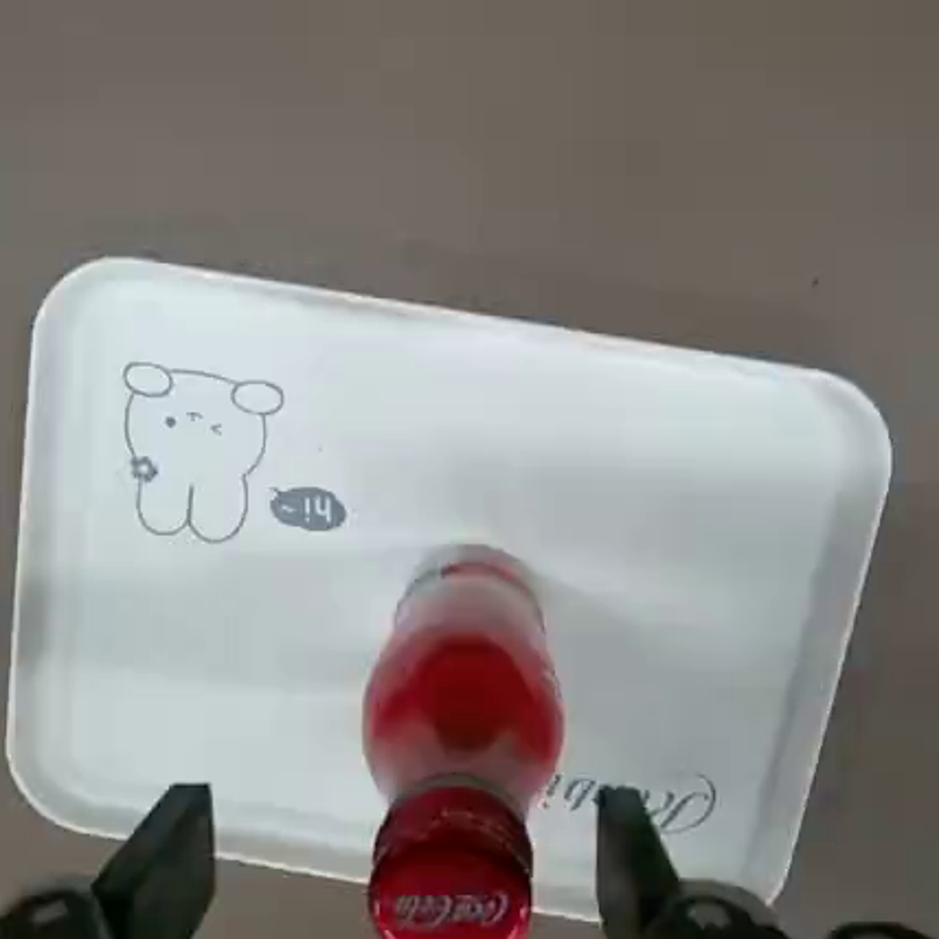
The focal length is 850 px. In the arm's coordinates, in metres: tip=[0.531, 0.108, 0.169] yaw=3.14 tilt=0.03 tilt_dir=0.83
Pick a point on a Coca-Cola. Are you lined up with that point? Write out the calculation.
Coca-Cola: pixel (461, 703)
Where the gripper would land: (408, 814)
Error right in the picture ≈ 0.009 m
Error up in the picture ≈ 0.009 m
Picture right, in the arm's axes = (cos(yaw), sin(yaw)) = (cos(3.14), sin(3.14)) = (-1.000, 0.002)
Picture up, in the arm's axes = (-sin(yaw), cos(yaw)) = (-0.002, -1.000)
Move = error right · picture right + error up · picture up = 0.009 · (-1.000, 0.002) + 0.009 · (-0.002, -1.000) = (-0.009, -0.009) m
Target = tip + move = (0.531, 0.108) + (-0.009, -0.009) = (0.522, 0.099) m
Length of the move = √((-0.009)² + (-0.009)²) = 0.013 m
Lined up (within 0.02 m)? 0.013 < 0.02, so yes
